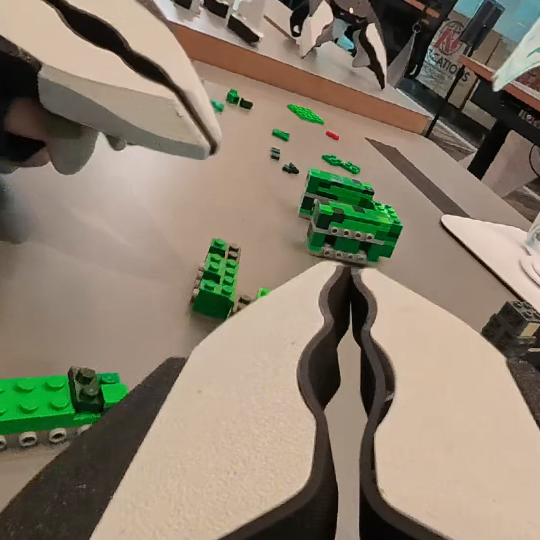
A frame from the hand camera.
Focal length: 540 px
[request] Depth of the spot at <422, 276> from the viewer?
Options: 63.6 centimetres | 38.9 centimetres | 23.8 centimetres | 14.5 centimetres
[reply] 38.9 centimetres
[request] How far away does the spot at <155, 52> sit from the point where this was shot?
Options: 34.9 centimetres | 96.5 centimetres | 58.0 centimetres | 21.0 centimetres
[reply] 21.0 centimetres
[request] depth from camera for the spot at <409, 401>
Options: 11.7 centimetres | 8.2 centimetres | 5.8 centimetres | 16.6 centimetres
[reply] 8.2 centimetres
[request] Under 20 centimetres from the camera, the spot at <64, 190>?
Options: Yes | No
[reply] No
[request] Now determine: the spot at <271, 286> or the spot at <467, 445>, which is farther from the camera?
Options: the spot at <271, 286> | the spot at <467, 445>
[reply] the spot at <271, 286>
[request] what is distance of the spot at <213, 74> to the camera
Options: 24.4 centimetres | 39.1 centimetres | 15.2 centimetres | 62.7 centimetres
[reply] 62.7 centimetres
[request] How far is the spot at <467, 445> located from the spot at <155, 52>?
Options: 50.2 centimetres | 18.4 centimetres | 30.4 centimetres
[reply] 18.4 centimetres
